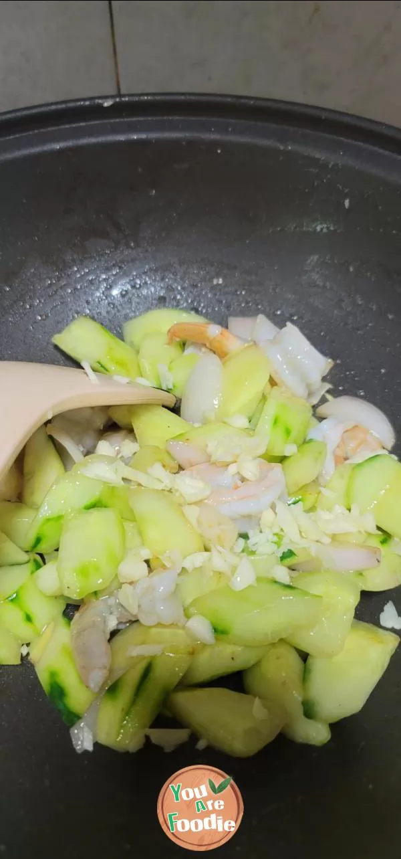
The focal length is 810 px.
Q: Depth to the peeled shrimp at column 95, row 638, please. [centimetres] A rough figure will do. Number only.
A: 32
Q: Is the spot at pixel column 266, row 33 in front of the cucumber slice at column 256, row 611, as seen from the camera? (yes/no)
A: No
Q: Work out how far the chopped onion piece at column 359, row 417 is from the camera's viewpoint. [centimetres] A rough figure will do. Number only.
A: 39
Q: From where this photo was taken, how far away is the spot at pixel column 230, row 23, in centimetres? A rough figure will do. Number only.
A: 44
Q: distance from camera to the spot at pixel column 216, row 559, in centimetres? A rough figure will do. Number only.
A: 33
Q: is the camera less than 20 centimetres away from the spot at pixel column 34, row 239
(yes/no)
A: No
